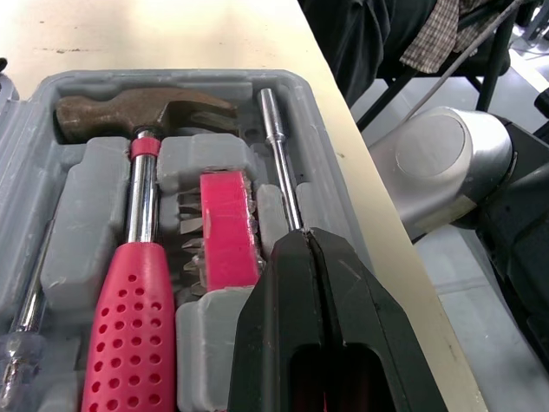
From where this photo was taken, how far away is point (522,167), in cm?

Approx. 24.1 cm

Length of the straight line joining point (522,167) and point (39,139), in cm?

Approx. 29.2 cm

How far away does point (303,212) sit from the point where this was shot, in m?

Approx. 0.120 m

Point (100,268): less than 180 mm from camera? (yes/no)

Yes

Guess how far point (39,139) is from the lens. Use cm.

Approx. 12.8 cm

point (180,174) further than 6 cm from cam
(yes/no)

Yes

